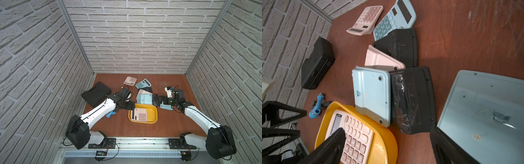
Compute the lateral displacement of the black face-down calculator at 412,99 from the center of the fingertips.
0.042m right.

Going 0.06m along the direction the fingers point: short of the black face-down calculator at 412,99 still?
Yes.

